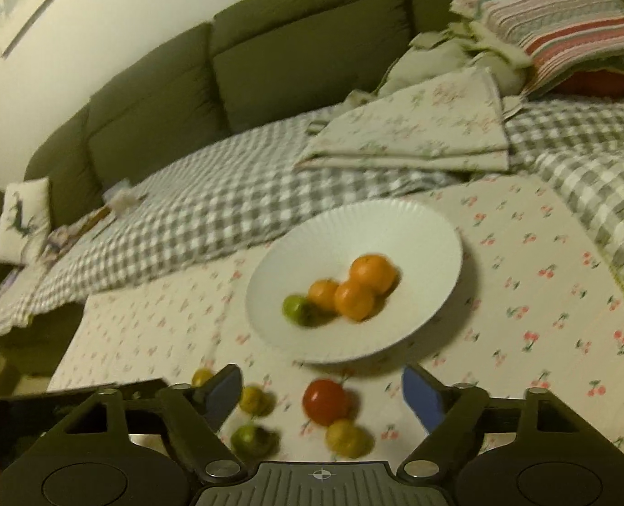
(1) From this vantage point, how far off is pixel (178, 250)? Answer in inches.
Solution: It's roughly 20.2 in from the lens.
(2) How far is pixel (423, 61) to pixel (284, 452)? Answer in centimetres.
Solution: ~68.4 cm
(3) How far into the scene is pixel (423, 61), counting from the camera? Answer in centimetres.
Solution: Roughly 57.3 cm.
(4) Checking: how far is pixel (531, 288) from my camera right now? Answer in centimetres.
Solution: I'd estimate 24.1 cm.
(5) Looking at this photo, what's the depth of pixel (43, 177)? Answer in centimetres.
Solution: 108.6 cm, roughly.
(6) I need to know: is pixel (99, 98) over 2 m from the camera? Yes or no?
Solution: no
